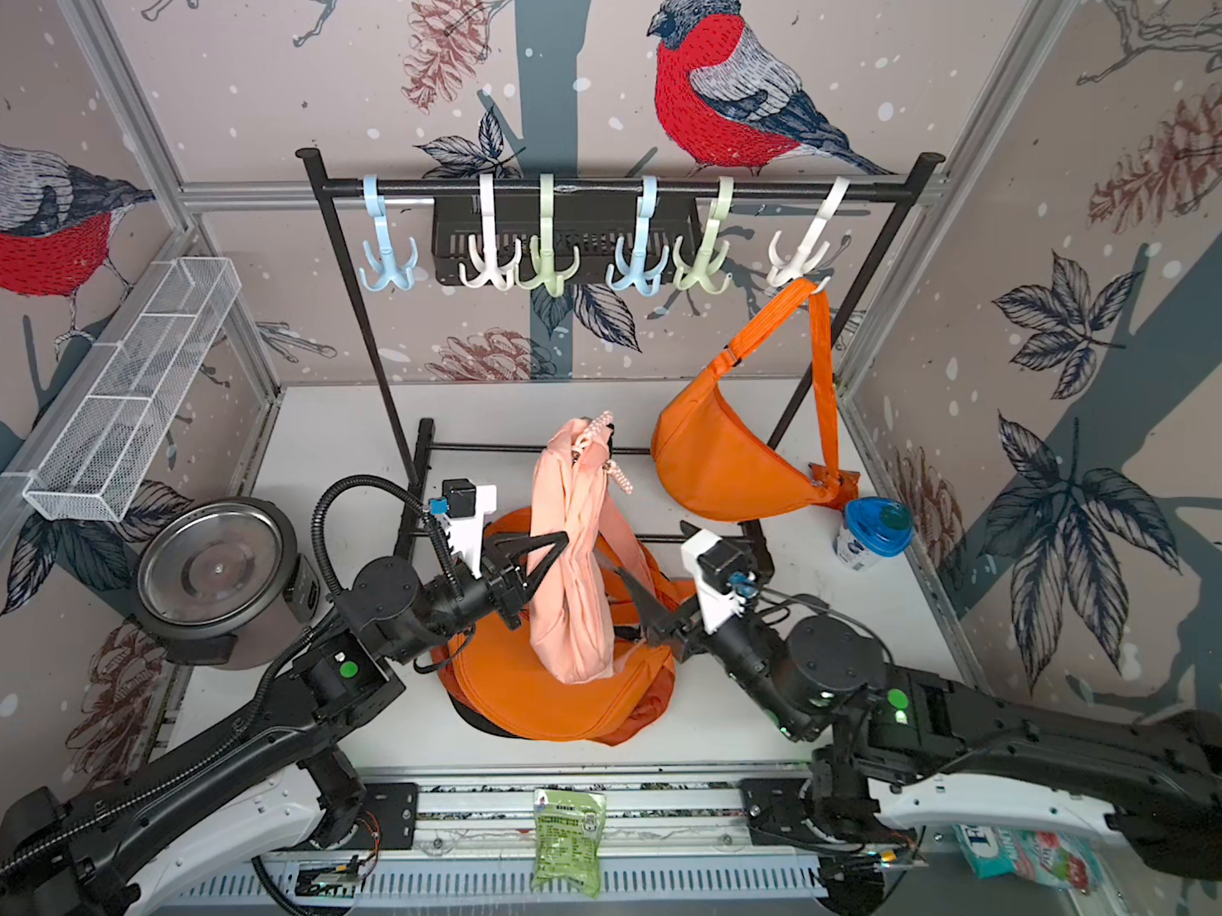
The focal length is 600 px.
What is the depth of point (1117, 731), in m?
0.468
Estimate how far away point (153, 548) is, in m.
0.801
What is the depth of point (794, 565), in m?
0.970
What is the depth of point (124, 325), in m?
0.811
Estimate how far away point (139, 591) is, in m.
0.759
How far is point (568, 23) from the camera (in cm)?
81.2
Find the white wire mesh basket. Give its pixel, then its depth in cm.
(146, 367), 82.6 cm
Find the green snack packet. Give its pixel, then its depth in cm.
(569, 824), 73.1 cm
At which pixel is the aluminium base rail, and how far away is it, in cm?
(672, 835), 73.5 cm
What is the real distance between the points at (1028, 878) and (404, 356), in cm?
118.3
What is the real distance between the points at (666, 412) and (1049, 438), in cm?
46.4
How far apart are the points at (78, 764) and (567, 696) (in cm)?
61.6
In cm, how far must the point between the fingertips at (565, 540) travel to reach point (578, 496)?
4.9
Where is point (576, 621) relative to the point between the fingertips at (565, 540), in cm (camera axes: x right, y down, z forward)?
1.0, 8.1, -1.2
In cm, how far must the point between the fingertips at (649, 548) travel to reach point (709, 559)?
13.2
